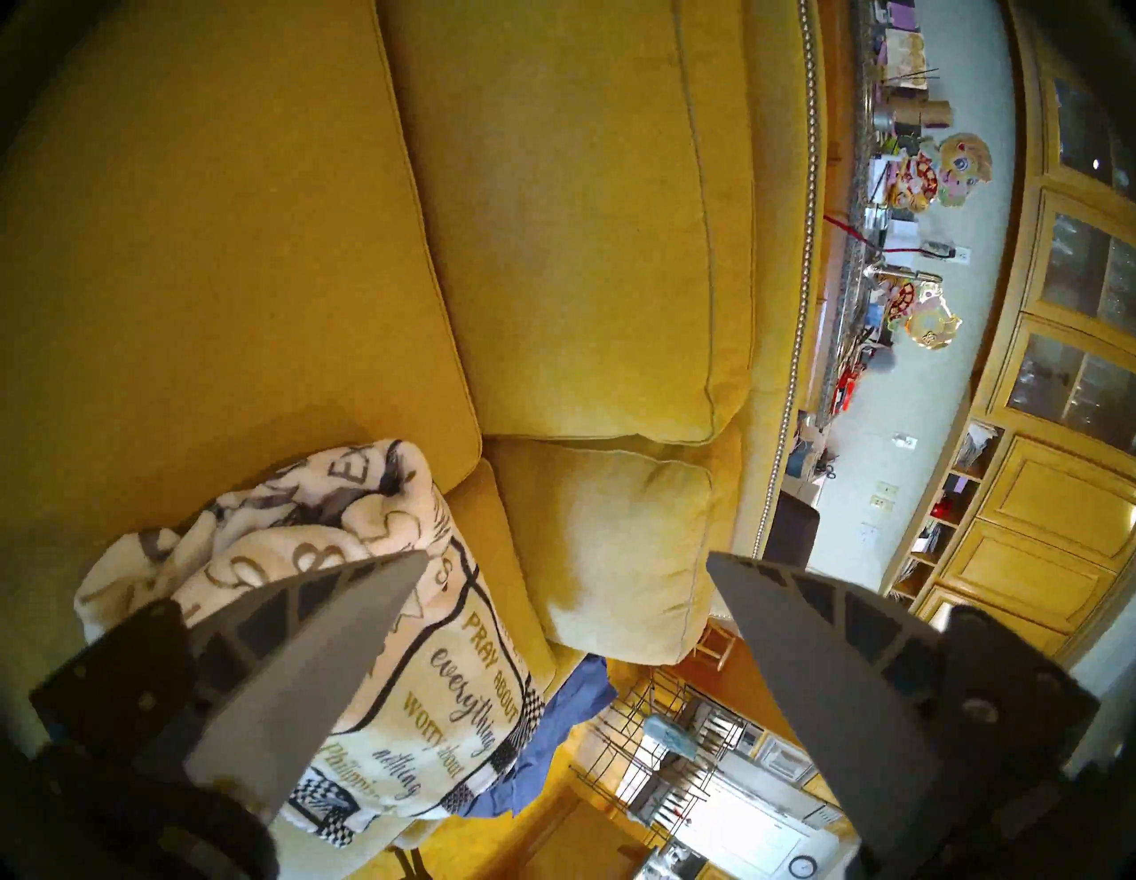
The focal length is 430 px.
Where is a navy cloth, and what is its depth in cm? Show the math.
Location: (585, 692)
Edge pixels: (488, 817), (606, 668)
Apparent size = sqrt((606 - 488)^2 + (817 - 668)^2) = 190 px
True size ≈ 121.1 cm
Distance = focal length * true size / apparent size = 430 * 121.1 / 190 = 274.1 cm
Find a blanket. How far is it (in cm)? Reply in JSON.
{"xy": [443, 713], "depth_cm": 48.1}
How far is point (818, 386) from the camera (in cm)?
140.6
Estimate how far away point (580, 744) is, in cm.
360.9
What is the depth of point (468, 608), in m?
0.51
